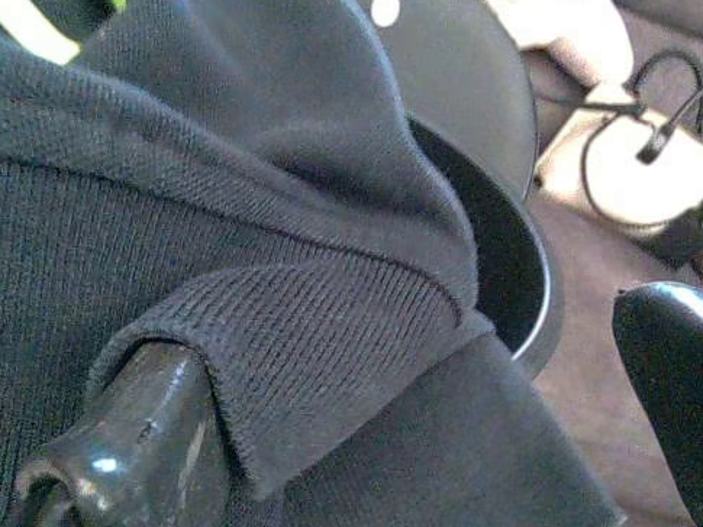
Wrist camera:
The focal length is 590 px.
Input: What depth would a depth sensor at the camera report for the point at 651,377?
Output: 91 mm
Input: Can you tell if the point at 402,458 is closer to the camera than the point at 655,395?
Output: no
Input: Which one's further back, the point at 223,380 or the point at 599,131?
Output: the point at 599,131
Input: Calculate the distance from the point at 599,131 to the point at 26,281.
Output: 886 mm
Input: The point at 651,377 is how far from the point at 402,458?
Output: 48 mm
Input: Depth reading at the point at 26,281?
Output: 76 mm
Input: How much distance lies between the point at 223,380 and the point at 300,367, point to point?
Output: 13 mm
